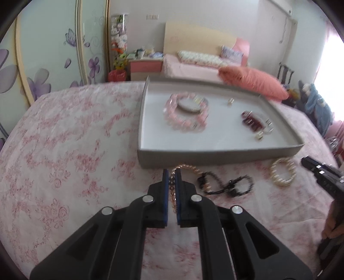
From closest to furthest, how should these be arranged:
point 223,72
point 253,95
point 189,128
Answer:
point 189,128
point 253,95
point 223,72

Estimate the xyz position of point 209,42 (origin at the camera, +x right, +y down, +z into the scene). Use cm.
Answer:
(60.4, -156.0, 162.0)

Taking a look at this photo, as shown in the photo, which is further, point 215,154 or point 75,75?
point 75,75

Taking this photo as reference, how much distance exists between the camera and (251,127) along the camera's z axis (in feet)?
0.766

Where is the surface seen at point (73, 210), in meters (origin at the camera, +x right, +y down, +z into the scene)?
(-0.112, 0.079, 0.104)

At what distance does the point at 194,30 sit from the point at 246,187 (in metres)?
2.203

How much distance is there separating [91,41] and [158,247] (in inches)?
72.10

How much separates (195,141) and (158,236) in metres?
0.138

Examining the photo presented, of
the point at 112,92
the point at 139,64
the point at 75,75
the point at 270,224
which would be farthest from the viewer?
the point at 139,64

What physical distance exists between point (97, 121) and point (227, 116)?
251 mm

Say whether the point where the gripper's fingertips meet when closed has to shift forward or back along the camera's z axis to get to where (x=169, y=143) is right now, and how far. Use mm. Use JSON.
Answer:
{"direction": "forward", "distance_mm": 57}

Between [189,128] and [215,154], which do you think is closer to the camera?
[215,154]

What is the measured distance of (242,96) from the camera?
316 millimetres

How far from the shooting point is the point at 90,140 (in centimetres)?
17.5

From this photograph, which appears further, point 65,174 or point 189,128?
point 189,128

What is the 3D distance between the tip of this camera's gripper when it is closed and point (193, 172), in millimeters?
40

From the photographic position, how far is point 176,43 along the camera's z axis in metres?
1.625

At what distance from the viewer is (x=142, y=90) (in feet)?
0.953

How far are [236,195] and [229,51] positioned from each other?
227.5cm

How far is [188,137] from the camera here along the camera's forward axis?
0.199 metres

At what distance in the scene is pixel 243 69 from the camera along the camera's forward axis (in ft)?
3.479

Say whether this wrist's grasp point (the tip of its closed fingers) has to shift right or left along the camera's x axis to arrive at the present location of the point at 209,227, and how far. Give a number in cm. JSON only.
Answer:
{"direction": "right", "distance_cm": 1.8}

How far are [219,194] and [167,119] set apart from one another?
144mm

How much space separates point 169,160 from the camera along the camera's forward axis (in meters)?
0.145

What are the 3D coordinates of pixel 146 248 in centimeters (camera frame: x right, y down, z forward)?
(-2.5, 10.4, 9.5)

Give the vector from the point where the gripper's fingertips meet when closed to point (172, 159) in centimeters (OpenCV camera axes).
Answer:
(0.1, -1.3, 1.5)

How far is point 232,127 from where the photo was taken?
0.750 feet
